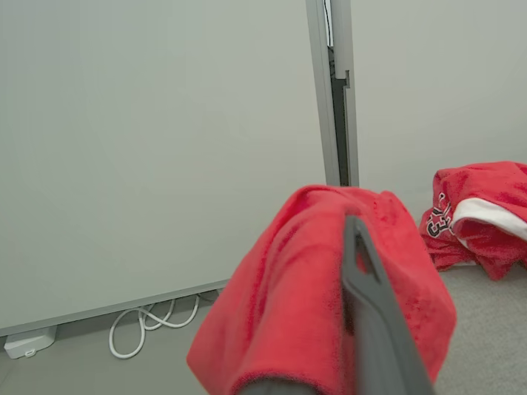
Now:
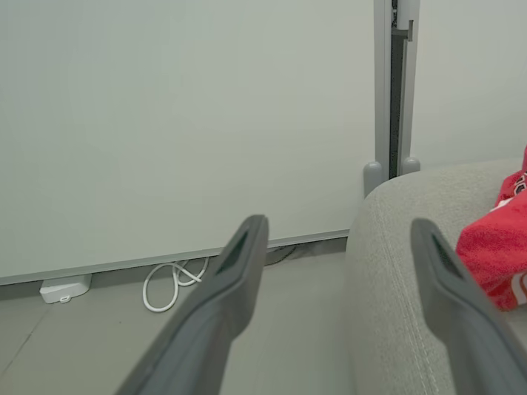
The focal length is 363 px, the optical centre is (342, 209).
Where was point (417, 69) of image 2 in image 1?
[357, 112]
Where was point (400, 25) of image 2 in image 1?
[338, 75]
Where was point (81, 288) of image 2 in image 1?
[46, 341]
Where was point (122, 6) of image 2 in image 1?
[77, 72]
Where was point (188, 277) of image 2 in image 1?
[154, 321]
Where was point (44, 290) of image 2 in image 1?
[8, 345]
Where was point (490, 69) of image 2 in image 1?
[422, 108]
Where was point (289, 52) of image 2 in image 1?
[237, 105]
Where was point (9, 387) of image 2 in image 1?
out of view
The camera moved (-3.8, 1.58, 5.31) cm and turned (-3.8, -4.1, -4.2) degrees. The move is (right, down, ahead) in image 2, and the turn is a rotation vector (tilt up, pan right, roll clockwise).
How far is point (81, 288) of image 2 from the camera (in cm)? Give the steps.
Match in image 1: (46, 341)
Lens distortion: too large to triangulate
Depth ≈ 79.8 cm
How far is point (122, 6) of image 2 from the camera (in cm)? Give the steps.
Match in image 1: (77, 72)
Lens distortion: too large to triangulate
Depth ≈ 52.9 cm
